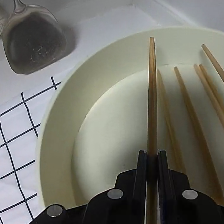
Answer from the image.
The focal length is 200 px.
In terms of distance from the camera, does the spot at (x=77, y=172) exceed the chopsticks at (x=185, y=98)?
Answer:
No
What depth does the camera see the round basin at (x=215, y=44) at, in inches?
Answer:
8 in
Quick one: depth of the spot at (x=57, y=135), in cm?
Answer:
16 cm
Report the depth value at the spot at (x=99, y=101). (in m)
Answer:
0.22 m
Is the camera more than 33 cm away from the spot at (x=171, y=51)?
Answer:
No
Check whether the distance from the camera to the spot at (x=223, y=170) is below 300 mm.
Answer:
Yes
